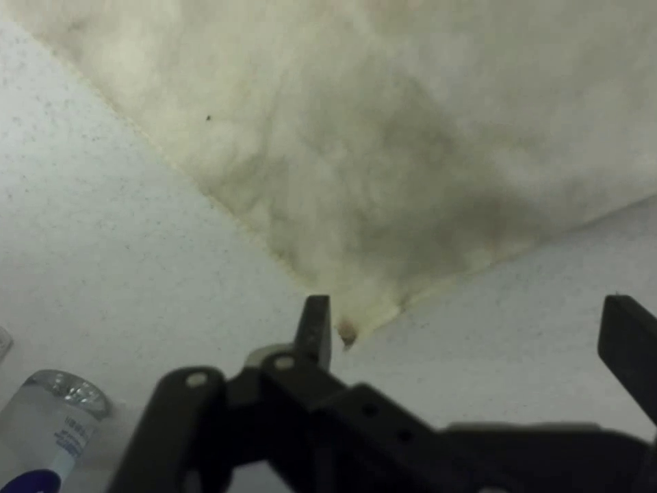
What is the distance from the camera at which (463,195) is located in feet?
0.817

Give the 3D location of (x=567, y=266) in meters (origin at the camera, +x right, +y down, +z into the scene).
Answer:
(0.130, 0.011, 0.265)

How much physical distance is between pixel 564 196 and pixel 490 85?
0.069 m

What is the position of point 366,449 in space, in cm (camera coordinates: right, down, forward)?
(0.6, 3.4, 8.3)

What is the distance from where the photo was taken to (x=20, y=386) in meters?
0.493

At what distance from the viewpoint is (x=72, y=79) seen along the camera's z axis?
10.03 inches

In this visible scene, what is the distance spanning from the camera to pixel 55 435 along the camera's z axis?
17.08 inches

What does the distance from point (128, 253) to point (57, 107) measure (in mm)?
101

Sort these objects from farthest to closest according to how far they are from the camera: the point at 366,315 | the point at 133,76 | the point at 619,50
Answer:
the point at 366,315, the point at 133,76, the point at 619,50

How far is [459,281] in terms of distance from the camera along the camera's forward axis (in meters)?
0.289

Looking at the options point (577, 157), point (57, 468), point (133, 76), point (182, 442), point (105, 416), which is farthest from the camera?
point (105, 416)

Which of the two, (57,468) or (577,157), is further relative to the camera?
(57,468)

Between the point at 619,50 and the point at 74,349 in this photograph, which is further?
the point at 74,349

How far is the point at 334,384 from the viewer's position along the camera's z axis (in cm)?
10.5

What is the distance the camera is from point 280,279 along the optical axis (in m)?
0.321

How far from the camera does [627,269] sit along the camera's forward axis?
0.847 ft

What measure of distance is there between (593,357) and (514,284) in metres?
0.084

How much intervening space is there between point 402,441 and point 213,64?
19.9 centimetres

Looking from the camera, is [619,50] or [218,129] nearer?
[619,50]

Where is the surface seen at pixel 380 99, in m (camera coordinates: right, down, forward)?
(0.023, -0.066, 0.225)

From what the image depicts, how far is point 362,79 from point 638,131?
12.2 centimetres

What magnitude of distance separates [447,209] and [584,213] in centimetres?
6.7

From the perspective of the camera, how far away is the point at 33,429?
16.73 inches
